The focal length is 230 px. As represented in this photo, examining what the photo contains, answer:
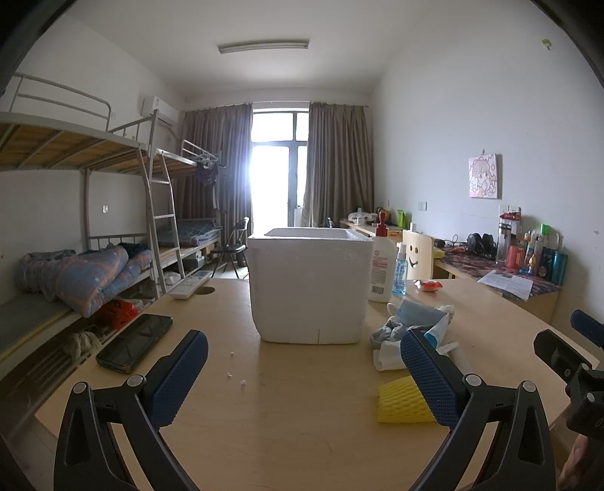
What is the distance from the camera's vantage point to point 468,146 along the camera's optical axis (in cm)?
120.4

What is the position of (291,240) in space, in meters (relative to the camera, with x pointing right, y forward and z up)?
(-0.016, 0.297, 0.029)

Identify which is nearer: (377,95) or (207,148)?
(377,95)

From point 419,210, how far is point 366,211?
60.04 inches

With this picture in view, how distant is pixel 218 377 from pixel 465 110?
201.9 centimetres

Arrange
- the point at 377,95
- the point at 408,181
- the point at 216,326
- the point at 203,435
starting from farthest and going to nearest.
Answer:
1. the point at 377,95
2. the point at 408,181
3. the point at 216,326
4. the point at 203,435

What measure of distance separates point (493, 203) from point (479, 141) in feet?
1.488

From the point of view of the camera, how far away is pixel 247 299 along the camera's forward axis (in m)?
0.506

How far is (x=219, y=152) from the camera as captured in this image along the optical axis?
10.762 feet

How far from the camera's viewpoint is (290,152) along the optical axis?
3554mm

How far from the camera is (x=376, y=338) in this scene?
32.9 centimetres

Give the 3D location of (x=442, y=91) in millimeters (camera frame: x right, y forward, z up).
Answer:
(1196, 1312, 1482)

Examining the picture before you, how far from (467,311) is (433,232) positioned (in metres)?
1.651

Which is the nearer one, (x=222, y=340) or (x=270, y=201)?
(x=222, y=340)

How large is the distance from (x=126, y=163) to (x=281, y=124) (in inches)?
103.33

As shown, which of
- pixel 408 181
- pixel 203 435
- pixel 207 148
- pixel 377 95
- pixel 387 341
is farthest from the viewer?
pixel 207 148

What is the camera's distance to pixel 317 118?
3268mm

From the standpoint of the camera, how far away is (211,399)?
216 millimetres

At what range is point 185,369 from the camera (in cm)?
7.8

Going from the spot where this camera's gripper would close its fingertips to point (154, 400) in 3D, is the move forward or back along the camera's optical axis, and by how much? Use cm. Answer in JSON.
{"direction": "back", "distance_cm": 7.6}

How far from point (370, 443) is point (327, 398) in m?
0.077

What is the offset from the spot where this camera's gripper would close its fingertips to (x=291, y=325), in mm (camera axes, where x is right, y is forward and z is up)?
(-17, 197, -54)

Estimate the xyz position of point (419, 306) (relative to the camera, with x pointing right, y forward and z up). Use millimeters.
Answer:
(198, 359, -73)

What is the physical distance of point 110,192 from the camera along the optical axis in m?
1.940

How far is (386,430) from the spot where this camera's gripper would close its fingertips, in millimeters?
163

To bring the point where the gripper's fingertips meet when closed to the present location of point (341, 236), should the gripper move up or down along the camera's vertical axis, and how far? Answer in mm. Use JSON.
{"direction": "up", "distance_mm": 87}

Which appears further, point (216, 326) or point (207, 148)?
point (207, 148)
